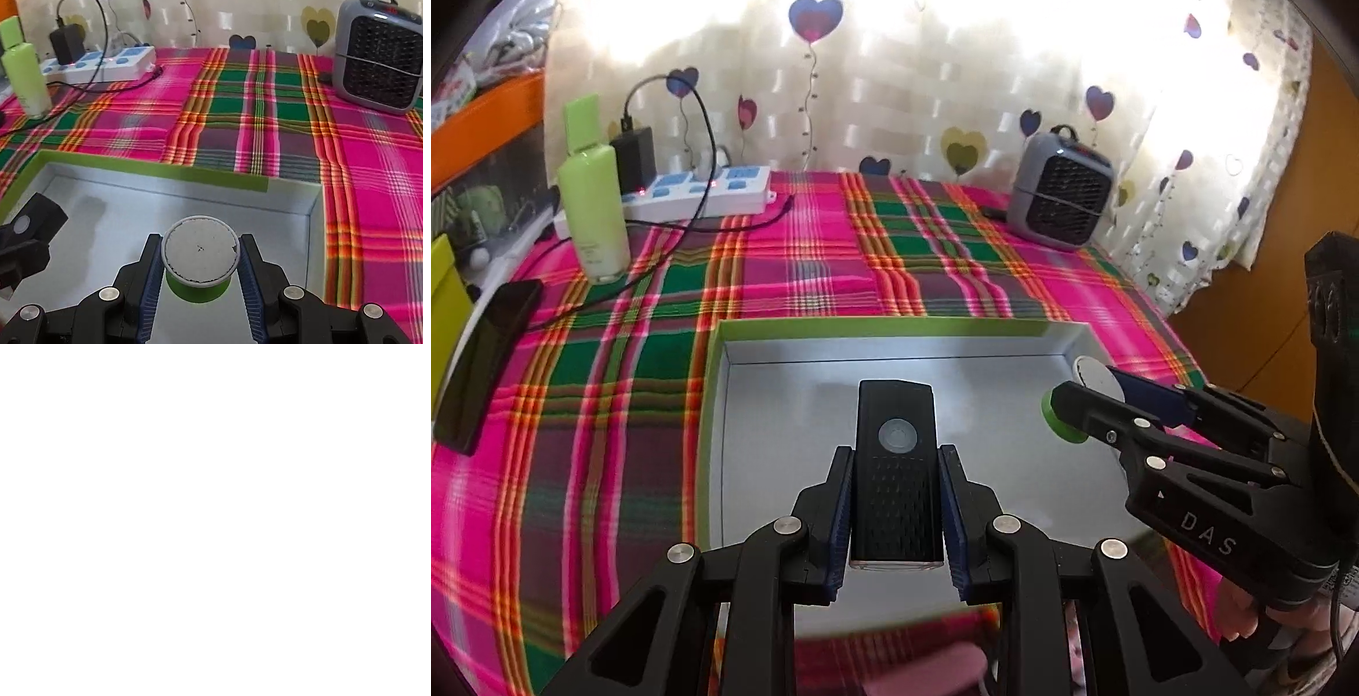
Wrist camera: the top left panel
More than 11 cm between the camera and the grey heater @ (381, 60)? yes
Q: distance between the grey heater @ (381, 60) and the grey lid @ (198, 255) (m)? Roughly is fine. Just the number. 0.28
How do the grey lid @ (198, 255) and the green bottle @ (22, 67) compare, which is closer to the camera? grey lid
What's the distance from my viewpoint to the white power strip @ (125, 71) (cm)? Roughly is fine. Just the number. 35
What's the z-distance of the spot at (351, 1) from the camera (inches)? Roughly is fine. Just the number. 9
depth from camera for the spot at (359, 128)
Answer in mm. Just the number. 261
